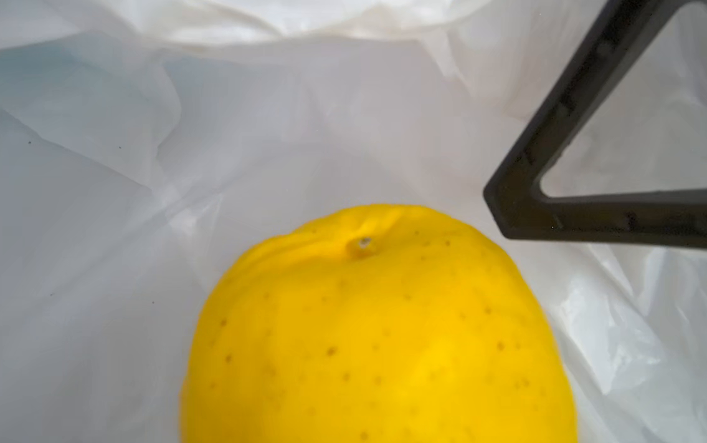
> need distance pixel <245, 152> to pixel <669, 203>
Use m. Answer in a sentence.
The straight-line distance between pixel <245, 152> and pixel <669, 203> is 0.225 metres.
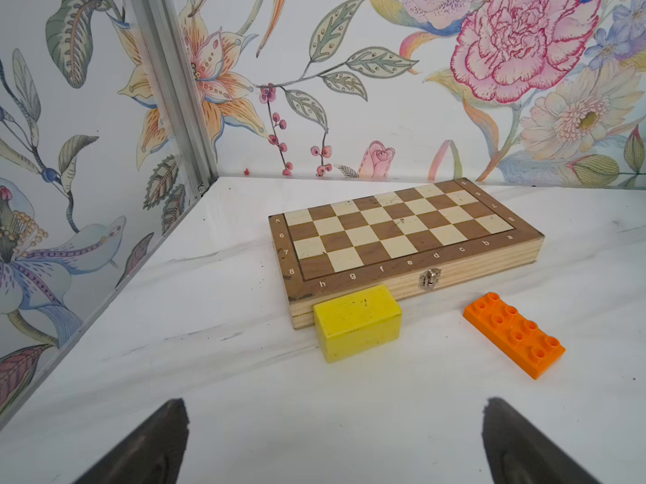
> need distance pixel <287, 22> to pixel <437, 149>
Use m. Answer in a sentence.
The straight-line distance between pixel <287, 22> and pixel <437, 149> is 0.256 metres.
